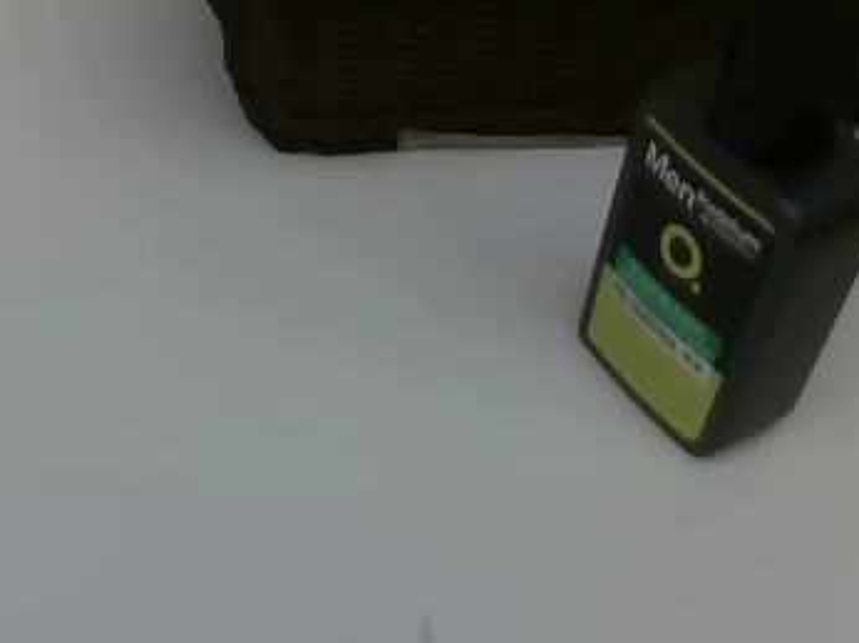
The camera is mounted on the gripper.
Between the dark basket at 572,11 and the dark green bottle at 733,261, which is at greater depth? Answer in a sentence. In terms of distance to the camera, between the dark basket at 572,11 and the dark green bottle at 733,261 the larger belongs to the dark basket.
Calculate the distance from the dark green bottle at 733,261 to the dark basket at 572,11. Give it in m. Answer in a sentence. Taking depth into account, the dark green bottle at 733,261 and the dark basket at 572,11 are 0.12m apart.
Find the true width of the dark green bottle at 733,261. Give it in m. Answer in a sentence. The physical width of the dark green bottle at 733,261 comes out to 0.07m.
